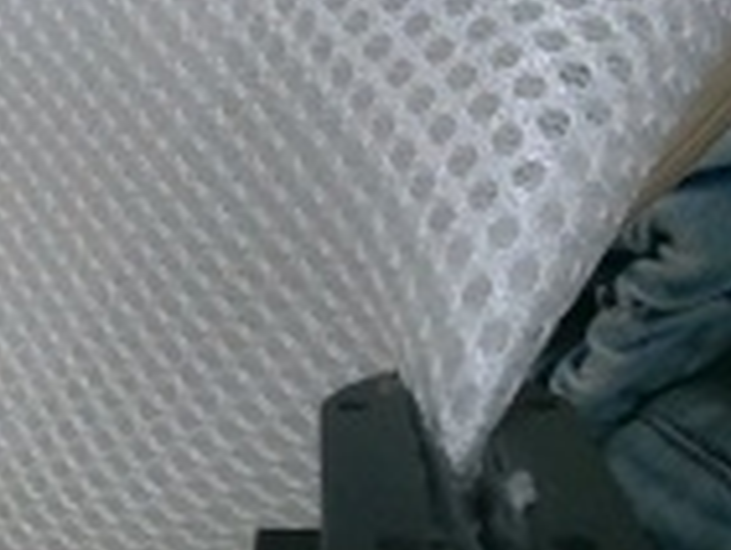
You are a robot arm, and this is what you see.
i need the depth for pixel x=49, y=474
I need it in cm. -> 15.4 centimetres
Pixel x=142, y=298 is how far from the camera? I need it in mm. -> 143 millimetres
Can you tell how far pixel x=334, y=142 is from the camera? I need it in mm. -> 119 millimetres
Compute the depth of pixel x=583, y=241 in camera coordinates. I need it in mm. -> 105 millimetres
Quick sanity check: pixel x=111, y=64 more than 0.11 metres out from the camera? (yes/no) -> yes
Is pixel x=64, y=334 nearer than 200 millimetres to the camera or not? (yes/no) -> yes
